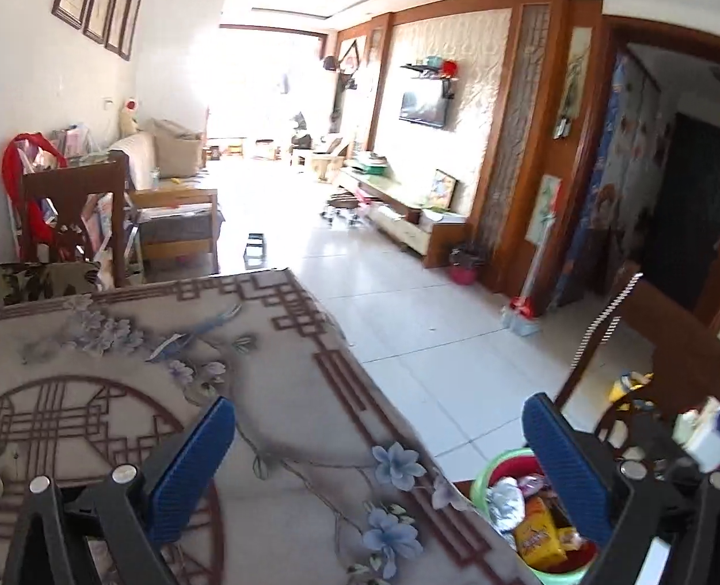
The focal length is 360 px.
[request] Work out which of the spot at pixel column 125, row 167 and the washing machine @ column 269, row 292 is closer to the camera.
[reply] not visible
